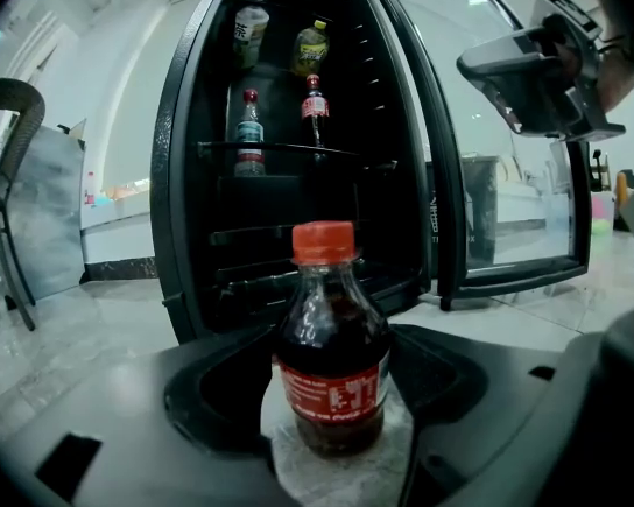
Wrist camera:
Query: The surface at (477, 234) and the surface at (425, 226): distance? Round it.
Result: 7 in
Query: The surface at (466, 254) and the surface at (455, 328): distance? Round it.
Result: 5 in
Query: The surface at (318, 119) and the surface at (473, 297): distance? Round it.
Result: 17 in
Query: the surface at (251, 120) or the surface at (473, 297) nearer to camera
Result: the surface at (473, 297)
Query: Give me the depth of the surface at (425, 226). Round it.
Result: 10 in
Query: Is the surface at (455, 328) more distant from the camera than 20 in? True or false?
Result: false
